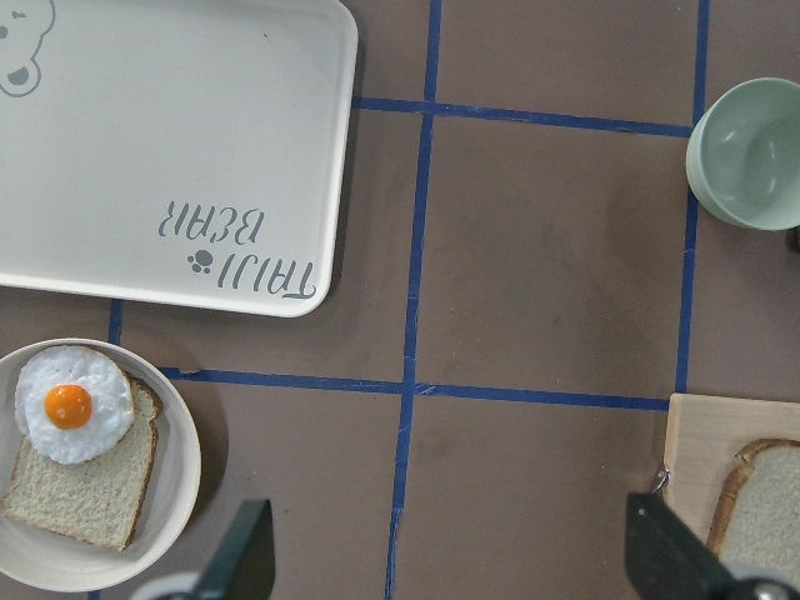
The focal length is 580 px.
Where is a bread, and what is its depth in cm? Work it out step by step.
Location: (754, 531)
Opposite edges: (753, 441), (753, 566)
Span in the image = 566 - 441 = 125 px
Real span ≈ 10.4 cm
Distance from the camera = focal length · real span / span in the image = 580 · 10.4 / 125 = 48.3 cm
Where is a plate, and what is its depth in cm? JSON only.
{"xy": [43, 559], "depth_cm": 45.9}
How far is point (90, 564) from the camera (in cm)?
46.1
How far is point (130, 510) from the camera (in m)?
0.456
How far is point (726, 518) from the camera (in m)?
0.480
